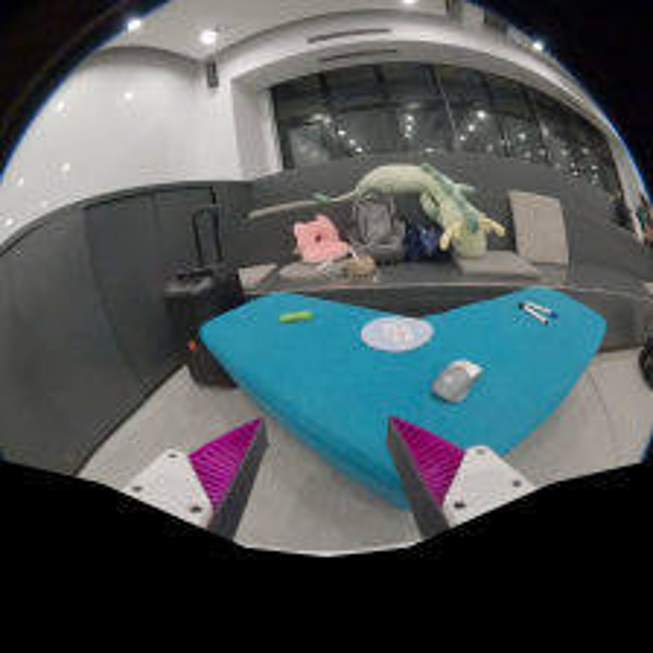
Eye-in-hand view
Q1. From the camera, how far is the teal heart-shaped table seen at (322, 374)? Roughly is fine.
A1. 0.57m.

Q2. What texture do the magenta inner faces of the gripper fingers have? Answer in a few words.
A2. Ridged, with parallel lines

Q3. What's farther from the viewpoint: the grey sofa seen at (438, 263) or the spot seen at (196, 325)?
A3. The grey sofa.

Q4. Find the depth of the grey computer mouse seen at (456, 377). Roughly is fine.
A4. 0.43m.

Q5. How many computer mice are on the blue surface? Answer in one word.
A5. One

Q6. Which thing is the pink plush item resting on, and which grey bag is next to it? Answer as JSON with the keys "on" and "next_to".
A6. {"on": "bench seat", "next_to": "backpack"}

